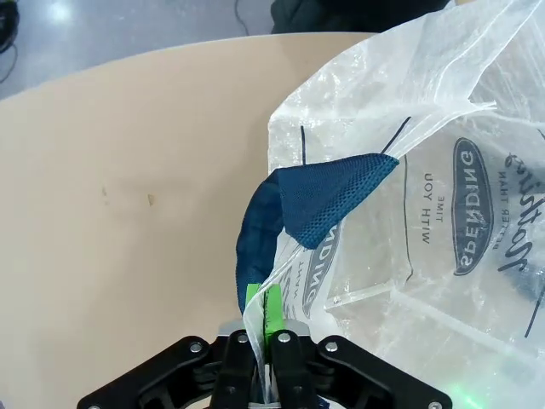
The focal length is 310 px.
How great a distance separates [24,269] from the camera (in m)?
0.312

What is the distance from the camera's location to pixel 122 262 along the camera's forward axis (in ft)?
1.130

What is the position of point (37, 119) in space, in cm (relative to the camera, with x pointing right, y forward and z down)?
(-33.2, 31.3, -13.9)

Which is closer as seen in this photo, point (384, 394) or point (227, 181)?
point (384, 394)

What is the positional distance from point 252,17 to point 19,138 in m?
1.062

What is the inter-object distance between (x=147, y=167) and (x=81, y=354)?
0.268 m

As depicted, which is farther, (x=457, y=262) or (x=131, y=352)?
(x=131, y=352)

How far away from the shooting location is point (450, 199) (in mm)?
231

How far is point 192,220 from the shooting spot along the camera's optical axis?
0.361 m

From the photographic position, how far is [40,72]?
865mm

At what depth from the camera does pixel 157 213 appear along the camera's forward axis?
1.159 ft

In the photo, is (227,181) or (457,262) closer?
(457,262)

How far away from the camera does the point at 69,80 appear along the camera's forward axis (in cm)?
32.1

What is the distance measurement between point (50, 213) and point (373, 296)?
0.404 metres

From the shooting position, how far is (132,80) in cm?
34.1

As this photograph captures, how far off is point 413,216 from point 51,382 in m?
0.508

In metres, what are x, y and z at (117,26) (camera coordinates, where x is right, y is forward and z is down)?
(-0.639, 0.932, -0.769)
